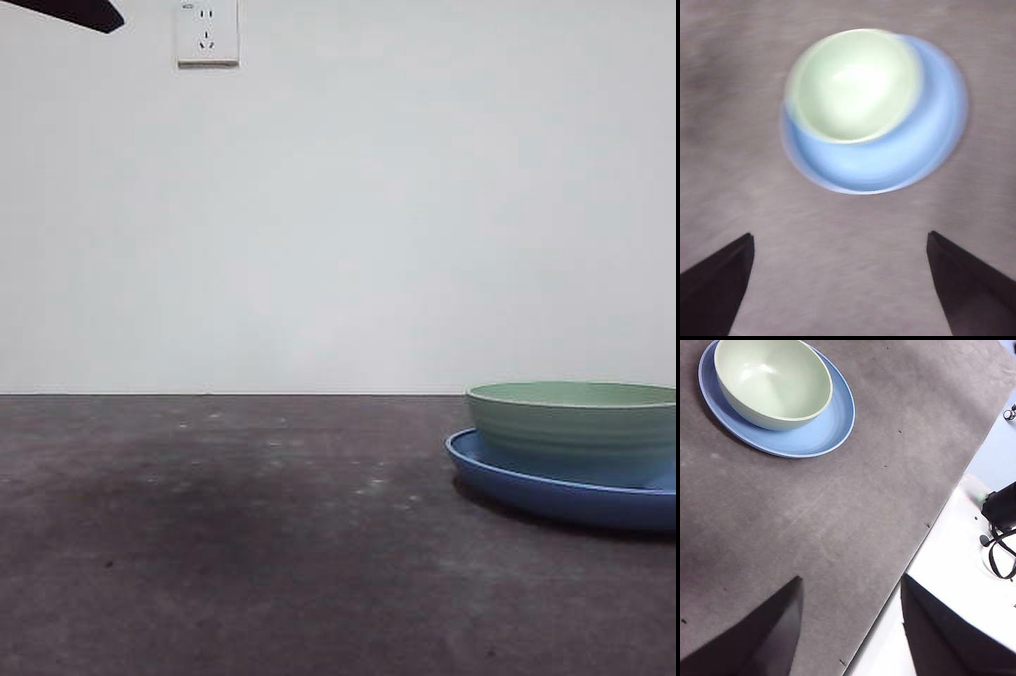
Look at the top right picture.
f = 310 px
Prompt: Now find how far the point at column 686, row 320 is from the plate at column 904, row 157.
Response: roughly 30.6 cm

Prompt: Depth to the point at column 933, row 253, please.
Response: roughly 11.4 cm

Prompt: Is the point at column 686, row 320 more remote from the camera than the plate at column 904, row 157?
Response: no

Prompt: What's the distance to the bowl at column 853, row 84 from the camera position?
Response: roughly 40.3 cm

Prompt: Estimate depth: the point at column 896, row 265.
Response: roughly 32.9 cm

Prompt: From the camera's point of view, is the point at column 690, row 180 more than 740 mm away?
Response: no

